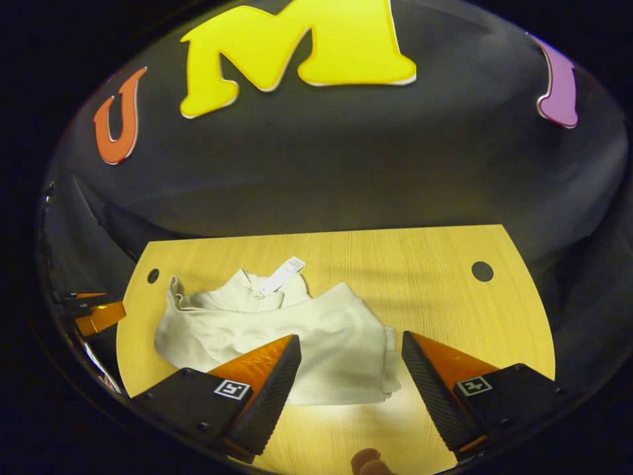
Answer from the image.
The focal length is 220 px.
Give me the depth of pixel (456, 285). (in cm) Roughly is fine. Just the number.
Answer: 36
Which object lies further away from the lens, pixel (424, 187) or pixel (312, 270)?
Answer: pixel (312, 270)
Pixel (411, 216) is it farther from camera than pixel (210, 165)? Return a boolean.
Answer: true
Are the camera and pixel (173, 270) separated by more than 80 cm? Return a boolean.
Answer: false
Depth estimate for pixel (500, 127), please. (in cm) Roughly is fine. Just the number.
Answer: 21
